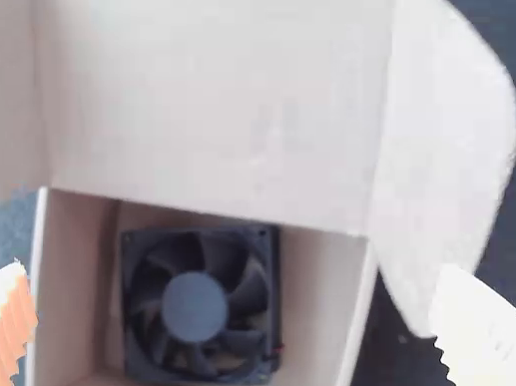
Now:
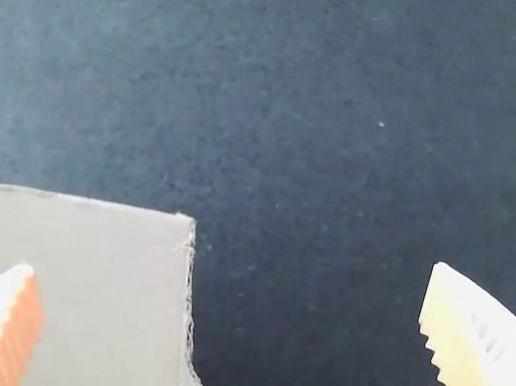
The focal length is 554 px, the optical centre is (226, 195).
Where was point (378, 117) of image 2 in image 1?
out of view
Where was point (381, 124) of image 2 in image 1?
out of view
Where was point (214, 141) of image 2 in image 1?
out of view
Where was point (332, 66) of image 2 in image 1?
out of view
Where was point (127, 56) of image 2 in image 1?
out of view
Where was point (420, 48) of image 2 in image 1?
out of view
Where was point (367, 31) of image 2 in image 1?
out of view
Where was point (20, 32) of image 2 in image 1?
out of view
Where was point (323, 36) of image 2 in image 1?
out of view
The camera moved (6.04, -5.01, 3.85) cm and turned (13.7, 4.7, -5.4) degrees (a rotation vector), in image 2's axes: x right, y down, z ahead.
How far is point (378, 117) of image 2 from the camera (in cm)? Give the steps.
In image 1: out of view, so can't triangulate
Depth ≈ 30.8 cm
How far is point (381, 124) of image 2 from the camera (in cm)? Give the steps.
In image 1: out of view, so can't triangulate
Depth ≈ 30.7 cm
